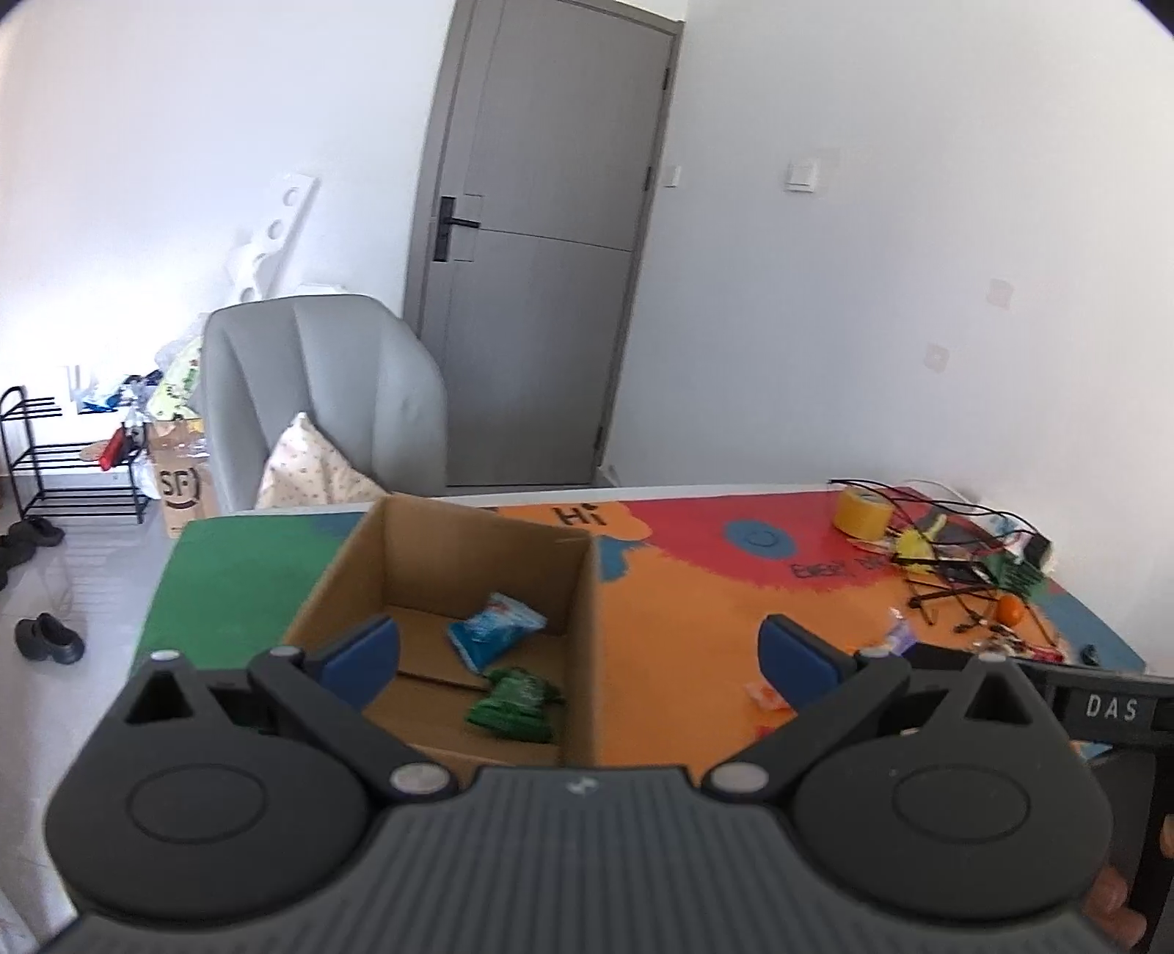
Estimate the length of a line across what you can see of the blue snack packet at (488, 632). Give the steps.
Actual size ≈ 6.1 cm
Endpoints: (459, 655), (526, 605)
Size in the image = sqrt((526 - 459)^2 + (655 - 605)^2) = 84 px
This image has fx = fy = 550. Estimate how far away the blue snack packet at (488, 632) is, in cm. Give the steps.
Depth = focal length * actual size / size in the image = 550 * 6.1 / 84 = 39.9 cm
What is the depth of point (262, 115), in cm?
125.2
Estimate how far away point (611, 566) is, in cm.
53.3
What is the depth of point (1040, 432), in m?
0.716
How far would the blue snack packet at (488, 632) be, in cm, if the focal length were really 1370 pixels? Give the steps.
Depth = focal length * actual size / size in the image = 1370 * 6.1 / 84 = 99.5 cm
